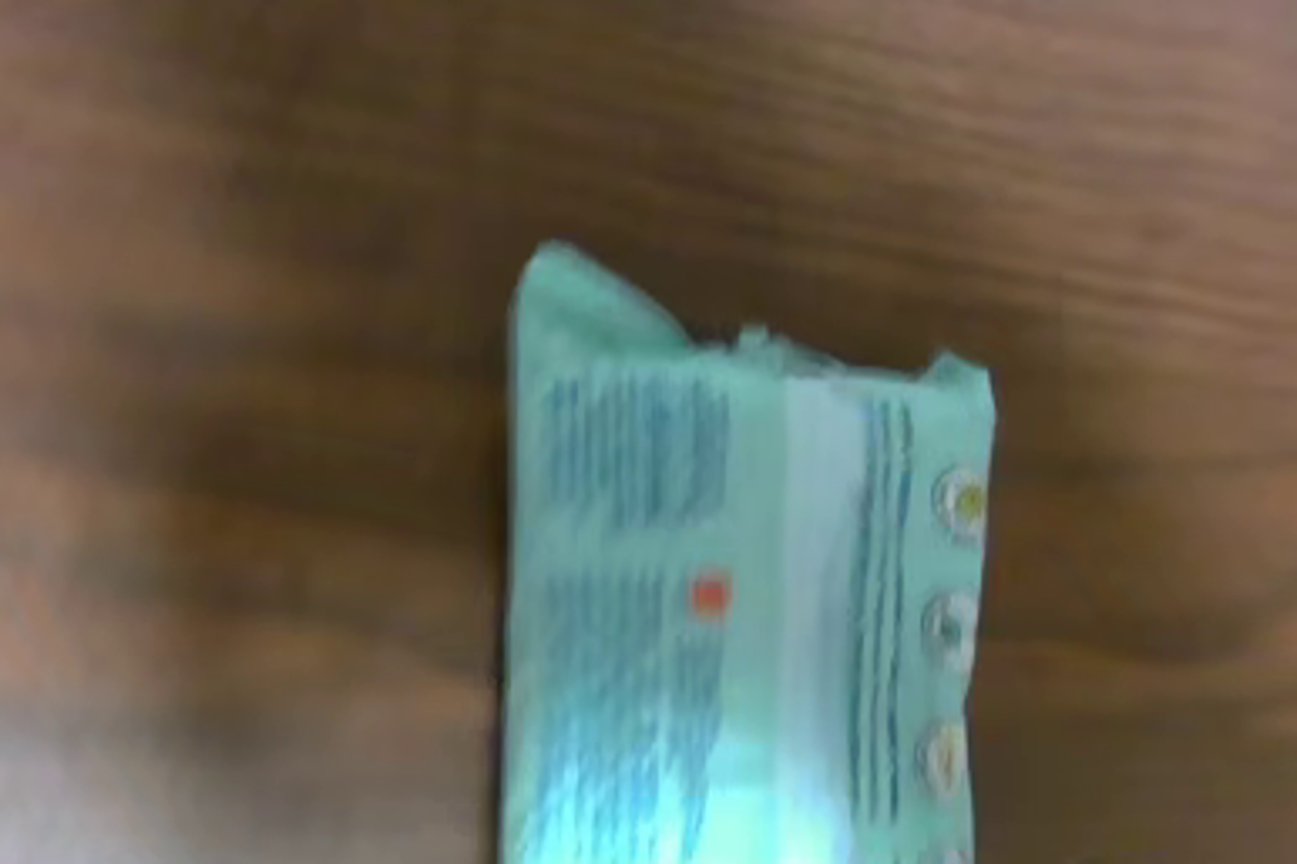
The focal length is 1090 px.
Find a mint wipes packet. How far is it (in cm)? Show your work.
Location: (747, 479)
Edge pixels: (505, 721), (964, 751)
Apparent size = sqrt((964 - 505)^2 + (751 - 721)^2) = 460 px
Physical size ≈ 6.5 cm
Distance = focal length * physical size / apparent size = 1090 * 6.5 / 460 = 15.4 cm
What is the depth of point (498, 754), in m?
0.167
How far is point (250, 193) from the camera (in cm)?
15.5
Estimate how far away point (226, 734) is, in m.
0.152
